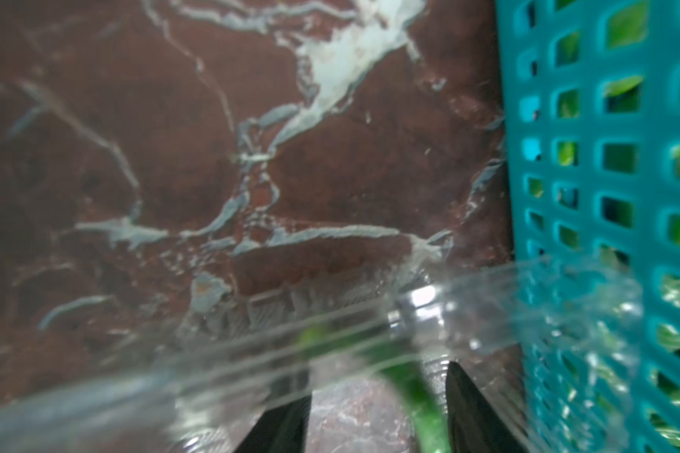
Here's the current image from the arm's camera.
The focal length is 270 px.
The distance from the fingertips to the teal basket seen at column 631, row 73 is 103 mm.
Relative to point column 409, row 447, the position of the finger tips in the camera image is higher.
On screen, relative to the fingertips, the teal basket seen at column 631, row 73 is higher.
